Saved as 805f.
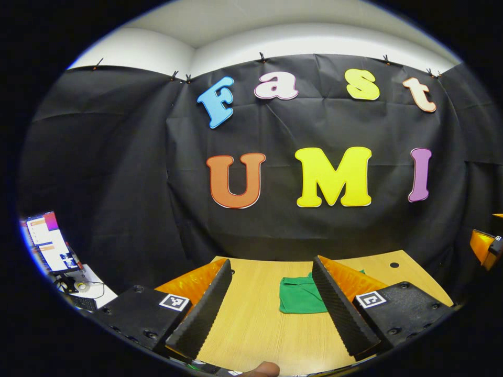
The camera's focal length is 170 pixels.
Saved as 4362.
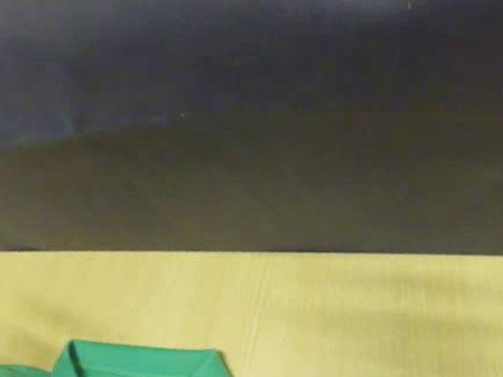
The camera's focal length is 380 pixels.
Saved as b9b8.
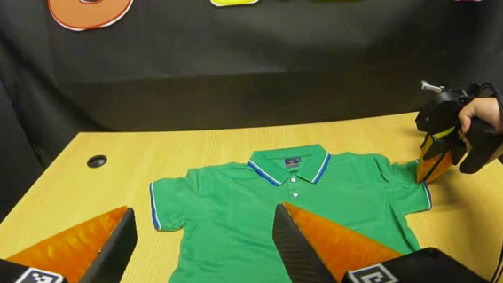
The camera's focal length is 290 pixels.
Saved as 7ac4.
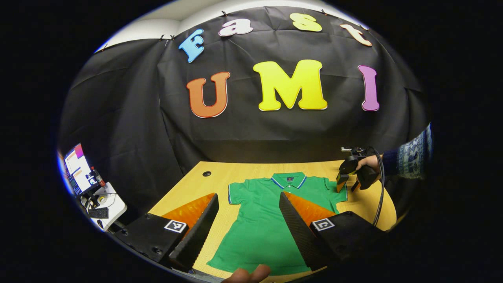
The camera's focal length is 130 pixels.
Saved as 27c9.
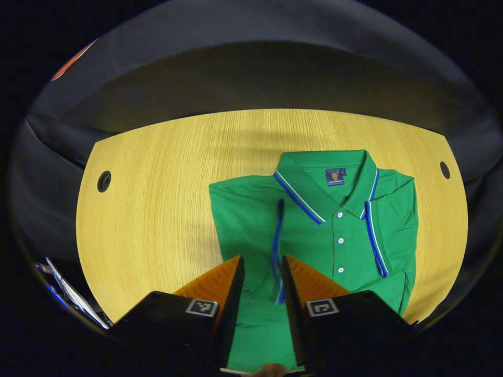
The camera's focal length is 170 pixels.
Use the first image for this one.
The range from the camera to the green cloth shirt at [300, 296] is 51 centimeters.
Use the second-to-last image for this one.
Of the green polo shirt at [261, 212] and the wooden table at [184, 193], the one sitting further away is the wooden table.
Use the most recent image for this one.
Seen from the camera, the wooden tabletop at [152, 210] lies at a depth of 27 centimeters.
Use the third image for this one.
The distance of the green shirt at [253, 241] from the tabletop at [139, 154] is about 38 centimeters.
